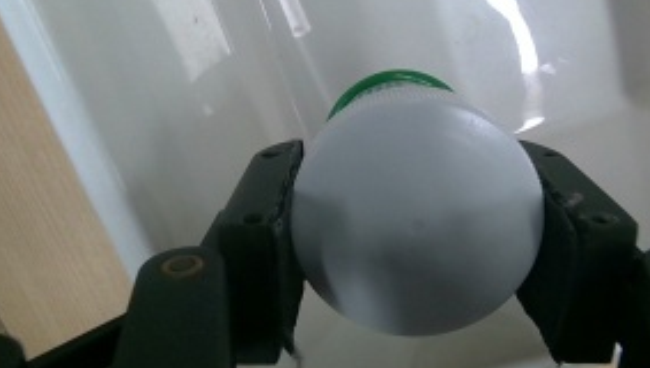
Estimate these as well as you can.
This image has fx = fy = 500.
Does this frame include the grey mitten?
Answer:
no
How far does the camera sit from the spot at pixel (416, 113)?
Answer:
3.1 inches
